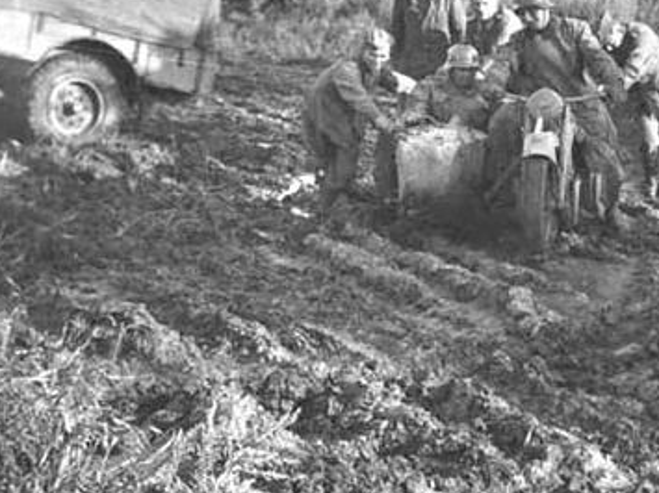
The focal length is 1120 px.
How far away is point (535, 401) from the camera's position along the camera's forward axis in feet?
15.9

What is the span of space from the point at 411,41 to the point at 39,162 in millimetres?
3096

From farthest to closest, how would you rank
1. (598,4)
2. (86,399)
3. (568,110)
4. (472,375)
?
1. (598,4)
2. (568,110)
3. (472,375)
4. (86,399)

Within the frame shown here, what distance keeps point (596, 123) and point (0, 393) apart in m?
4.51

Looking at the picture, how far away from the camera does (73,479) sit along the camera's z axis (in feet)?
11.2

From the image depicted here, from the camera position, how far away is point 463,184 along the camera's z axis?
7.06m

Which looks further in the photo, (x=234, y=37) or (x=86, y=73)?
(x=234, y=37)

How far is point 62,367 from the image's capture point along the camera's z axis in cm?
413

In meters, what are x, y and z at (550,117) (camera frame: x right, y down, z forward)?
(1.31, -0.77, 6.59)

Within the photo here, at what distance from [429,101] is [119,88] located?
3.35 metres

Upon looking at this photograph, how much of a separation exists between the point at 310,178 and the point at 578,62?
2.62 m

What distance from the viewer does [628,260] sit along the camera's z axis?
6873mm

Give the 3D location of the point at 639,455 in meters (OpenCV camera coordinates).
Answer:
(1.23, 0.83, 4.35)

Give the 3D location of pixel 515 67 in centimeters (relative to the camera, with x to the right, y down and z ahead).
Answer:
(127, -122, 757)

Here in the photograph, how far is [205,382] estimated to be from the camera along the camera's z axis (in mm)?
4704

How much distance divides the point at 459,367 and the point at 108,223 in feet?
10.5

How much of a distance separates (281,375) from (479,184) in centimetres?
275

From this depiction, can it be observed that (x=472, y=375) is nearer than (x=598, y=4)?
Yes

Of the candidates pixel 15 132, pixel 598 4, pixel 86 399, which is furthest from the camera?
pixel 598 4

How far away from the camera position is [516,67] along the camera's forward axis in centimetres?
756

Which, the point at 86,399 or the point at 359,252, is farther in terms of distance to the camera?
the point at 359,252

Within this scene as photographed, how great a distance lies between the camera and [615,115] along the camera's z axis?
36.3 feet

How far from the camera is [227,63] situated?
14.2 m
